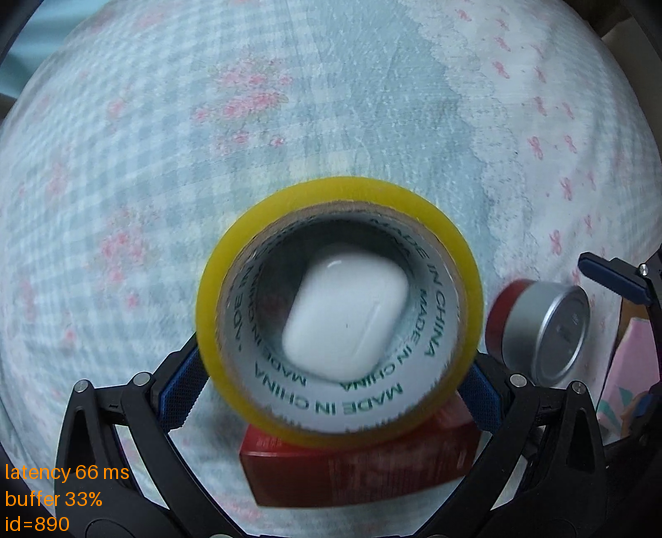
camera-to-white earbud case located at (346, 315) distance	8.8 centimetres.
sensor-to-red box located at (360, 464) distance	6.7 centimetres.
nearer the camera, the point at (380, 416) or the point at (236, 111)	The point at (380, 416).
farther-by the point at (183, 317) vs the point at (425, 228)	3.1 centimetres.
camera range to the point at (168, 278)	9.7 centimetres.
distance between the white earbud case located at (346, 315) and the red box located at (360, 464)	5.7 centimetres.
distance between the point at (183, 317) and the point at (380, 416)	9.0 centimetres.
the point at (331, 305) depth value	8.7 centimetres.
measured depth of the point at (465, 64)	10.1 centimetres.
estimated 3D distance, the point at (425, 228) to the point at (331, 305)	4.1 centimetres.
